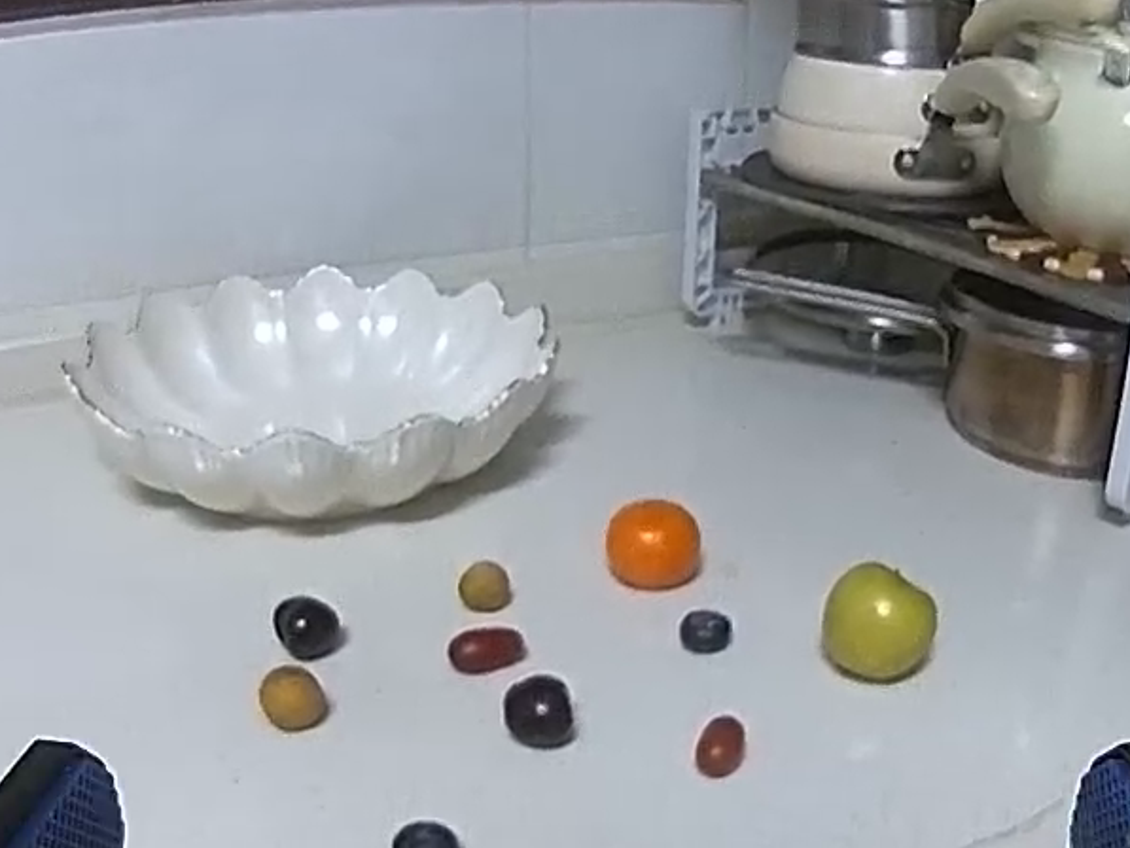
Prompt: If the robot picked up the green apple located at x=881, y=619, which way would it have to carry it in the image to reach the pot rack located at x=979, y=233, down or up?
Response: Up.

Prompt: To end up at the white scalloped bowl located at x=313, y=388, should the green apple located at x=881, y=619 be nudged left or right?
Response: Left.

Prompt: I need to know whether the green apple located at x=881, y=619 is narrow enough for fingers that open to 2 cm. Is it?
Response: No.

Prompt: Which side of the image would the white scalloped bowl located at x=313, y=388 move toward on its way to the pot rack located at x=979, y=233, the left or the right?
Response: Right.

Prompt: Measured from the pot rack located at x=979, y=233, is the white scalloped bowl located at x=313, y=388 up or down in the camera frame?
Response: Down.

